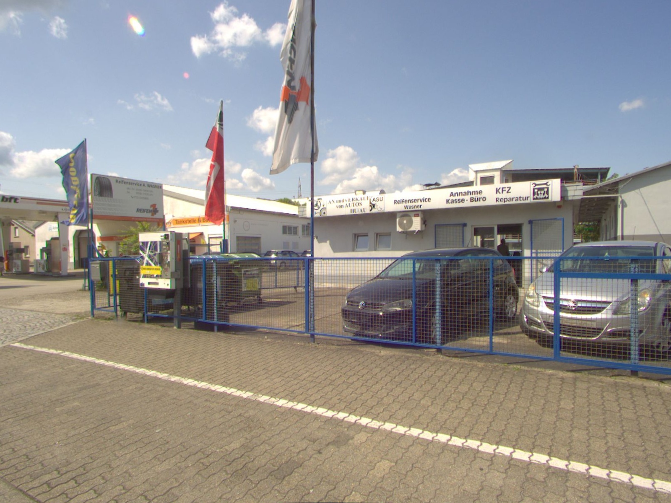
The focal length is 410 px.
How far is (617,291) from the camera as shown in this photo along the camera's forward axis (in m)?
5.23

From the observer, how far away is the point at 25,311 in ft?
33.9

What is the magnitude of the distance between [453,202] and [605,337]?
910cm

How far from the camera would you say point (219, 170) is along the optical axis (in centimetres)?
1300

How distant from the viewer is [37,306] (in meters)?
11.3

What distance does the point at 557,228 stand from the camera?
1285 centimetres

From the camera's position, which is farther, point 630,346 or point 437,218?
point 437,218

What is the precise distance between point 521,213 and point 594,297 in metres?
8.97

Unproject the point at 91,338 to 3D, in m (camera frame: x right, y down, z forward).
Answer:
(-4.19, 1.43, 6.96)

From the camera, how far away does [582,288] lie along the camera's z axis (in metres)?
4.53

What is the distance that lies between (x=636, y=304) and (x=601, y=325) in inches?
35.5

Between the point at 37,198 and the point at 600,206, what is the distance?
47.1 metres

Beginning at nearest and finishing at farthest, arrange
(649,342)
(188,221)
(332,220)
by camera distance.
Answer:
(649,342), (332,220), (188,221)

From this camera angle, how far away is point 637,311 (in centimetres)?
510

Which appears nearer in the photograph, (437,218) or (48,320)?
(48,320)

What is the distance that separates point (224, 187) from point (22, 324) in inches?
258

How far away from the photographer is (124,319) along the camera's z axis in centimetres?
933

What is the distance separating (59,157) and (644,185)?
33496 mm

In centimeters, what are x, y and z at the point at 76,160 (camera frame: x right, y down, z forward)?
(-1084, -365, 1709)

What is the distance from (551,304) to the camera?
4.71 metres

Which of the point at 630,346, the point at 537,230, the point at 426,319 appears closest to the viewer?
the point at 630,346

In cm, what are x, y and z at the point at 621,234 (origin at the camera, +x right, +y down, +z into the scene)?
(1923, -109, 2817)

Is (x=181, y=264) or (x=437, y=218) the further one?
(x=437, y=218)
